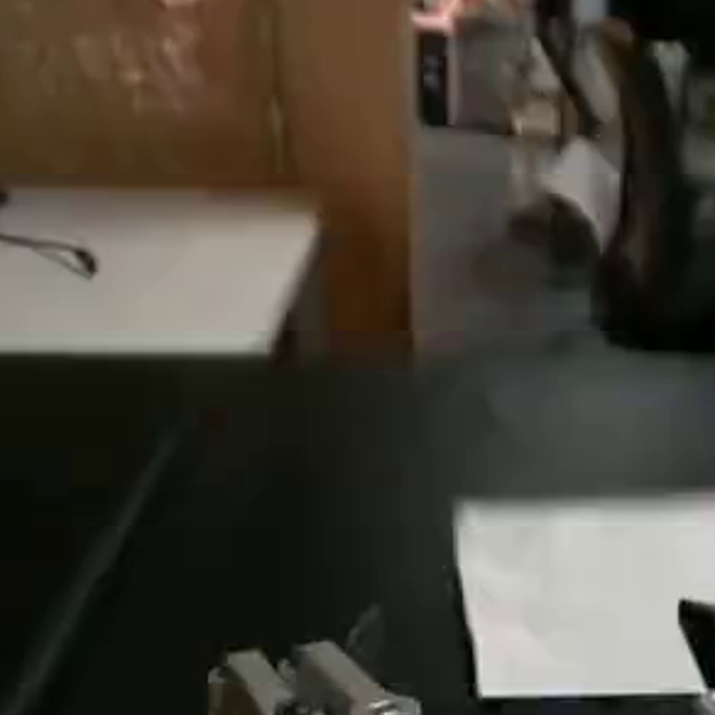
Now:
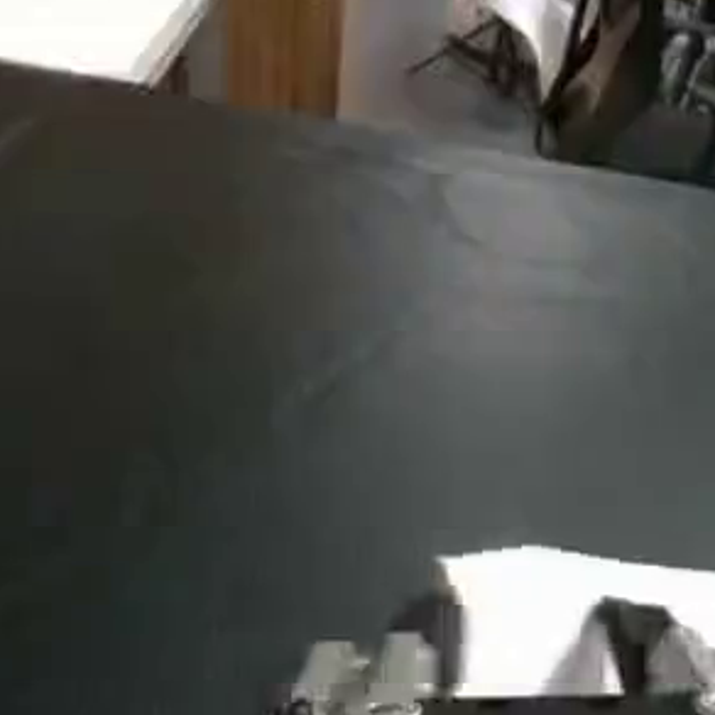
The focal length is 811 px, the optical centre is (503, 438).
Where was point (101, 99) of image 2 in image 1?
[244, 373]
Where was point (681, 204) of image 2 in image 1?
[675, 378]
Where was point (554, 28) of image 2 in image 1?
[605, 194]
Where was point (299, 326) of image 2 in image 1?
[389, 521]
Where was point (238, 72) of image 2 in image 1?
[333, 304]
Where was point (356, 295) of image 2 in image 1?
[426, 492]
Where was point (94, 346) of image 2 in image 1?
[261, 553]
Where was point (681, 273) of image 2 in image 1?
[671, 436]
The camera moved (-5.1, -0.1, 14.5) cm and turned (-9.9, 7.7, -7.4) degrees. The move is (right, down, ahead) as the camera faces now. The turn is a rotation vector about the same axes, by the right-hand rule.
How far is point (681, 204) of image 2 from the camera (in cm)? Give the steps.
Same point in image 1: (675, 378)
Lens distortion: small
Without the rotation = (675, 378) rotated by (9.9, -7.7, 7.4) degrees = (582, 253)
Parallax in x = 582 - 681 = -99 px
Pixels from centre = 582 - 503 = 79 px
Depth = (focal length × move right - pixels from centre × move ahead) / parallax = (811 × (-5.1) - 79 × 14.5) / (-99) = (-4136.1 - 1145.5) / (-99) = -5281.6 / (-99) = 53.3 cm
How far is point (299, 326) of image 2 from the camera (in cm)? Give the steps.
Same point in image 1: (389, 521)
Lens distortion: small
Without the rotation = (389, 521) rotated by (9.9, -7.7, 7.4) degrees = (274, 358)
Parallax in y = 358 - 326 = 32 px
Pixels from centre = 358 - 438 = -80 px
Depth = (focal length × move down - pixels from centre × move ahead) / parallax = (811 × (-0.1) - (-80) × 14.5) / 32 = (-81.1 - (-1160)) / 32 = 1078.9 / 32 = 33.7 cm
